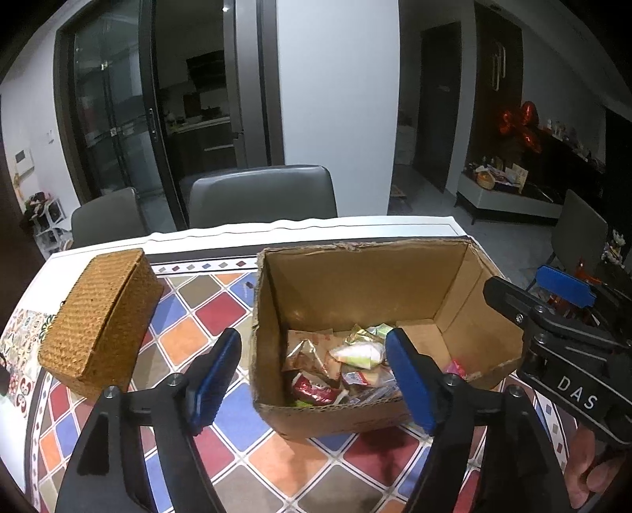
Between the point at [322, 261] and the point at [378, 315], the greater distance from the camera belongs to the point at [378, 315].
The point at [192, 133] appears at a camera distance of 100.7 inches.
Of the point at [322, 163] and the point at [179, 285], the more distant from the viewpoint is the point at [322, 163].
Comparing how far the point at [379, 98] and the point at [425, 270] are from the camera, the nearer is the point at [425, 270].
